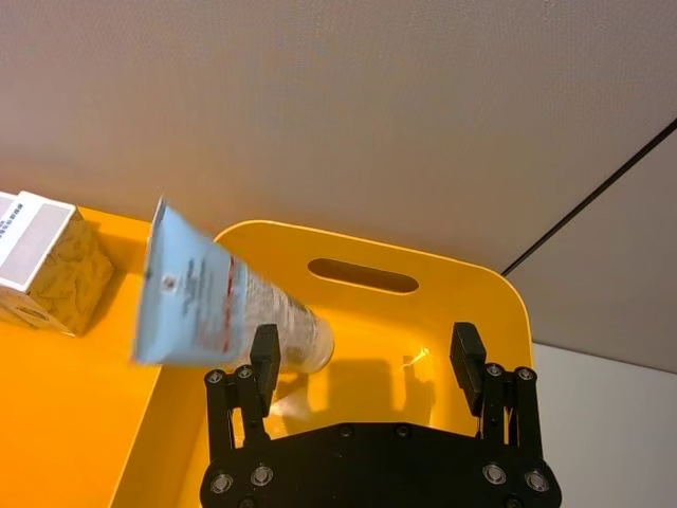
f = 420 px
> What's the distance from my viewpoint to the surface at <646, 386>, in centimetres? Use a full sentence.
In camera coordinates, the surface at <646, 386> has a depth of 37.5cm.
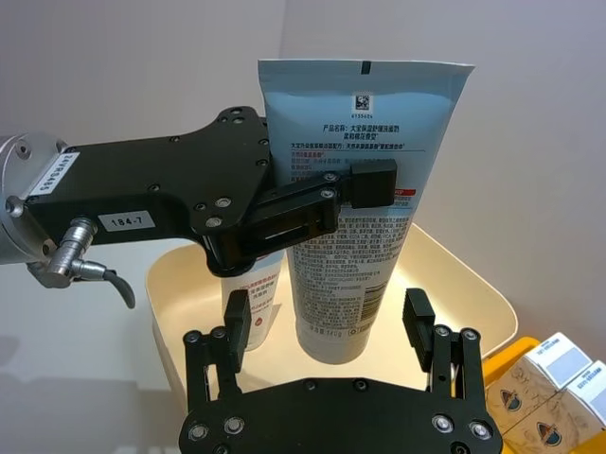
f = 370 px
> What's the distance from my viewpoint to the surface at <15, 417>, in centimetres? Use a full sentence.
In camera coordinates, the surface at <15, 417> has a depth of 31.9cm.
